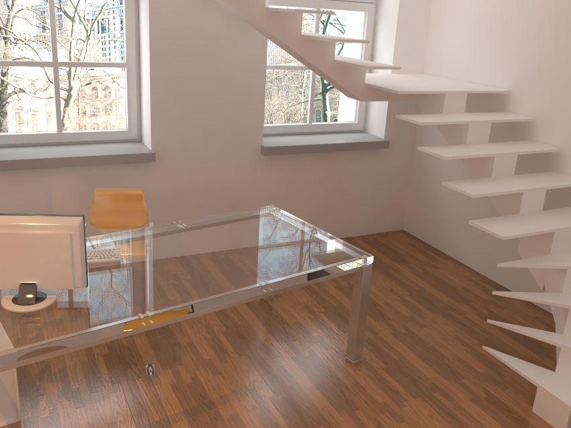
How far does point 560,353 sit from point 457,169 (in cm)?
231

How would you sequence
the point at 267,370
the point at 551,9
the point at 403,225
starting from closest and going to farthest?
the point at 267,370, the point at 551,9, the point at 403,225

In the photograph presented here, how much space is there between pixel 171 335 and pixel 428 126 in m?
3.23

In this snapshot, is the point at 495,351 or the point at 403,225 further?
the point at 403,225

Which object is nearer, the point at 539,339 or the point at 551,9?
the point at 539,339

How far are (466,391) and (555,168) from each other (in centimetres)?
192

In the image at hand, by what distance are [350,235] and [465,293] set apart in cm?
144

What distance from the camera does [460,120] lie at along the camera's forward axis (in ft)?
14.2

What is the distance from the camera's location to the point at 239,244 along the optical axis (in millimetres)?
3689

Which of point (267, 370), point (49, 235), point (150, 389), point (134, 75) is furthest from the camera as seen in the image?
point (134, 75)

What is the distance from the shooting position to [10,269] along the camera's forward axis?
2821 millimetres

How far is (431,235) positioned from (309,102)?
5.87ft

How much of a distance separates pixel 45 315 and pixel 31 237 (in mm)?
366

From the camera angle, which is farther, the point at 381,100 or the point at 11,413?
the point at 381,100

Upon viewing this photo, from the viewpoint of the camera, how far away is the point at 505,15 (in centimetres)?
476

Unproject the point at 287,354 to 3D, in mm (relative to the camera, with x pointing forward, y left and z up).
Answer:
(3908, -12, -924)

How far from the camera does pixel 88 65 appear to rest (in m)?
4.71

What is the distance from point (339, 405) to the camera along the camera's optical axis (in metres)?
3.43

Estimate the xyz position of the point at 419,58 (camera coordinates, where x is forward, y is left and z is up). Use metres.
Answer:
(5.67, -1.29, 1.50)

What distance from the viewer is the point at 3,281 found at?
2.83 m

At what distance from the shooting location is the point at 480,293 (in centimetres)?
494

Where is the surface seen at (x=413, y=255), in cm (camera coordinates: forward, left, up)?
(564, -122, -39)

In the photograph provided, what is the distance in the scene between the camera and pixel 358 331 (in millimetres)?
3768
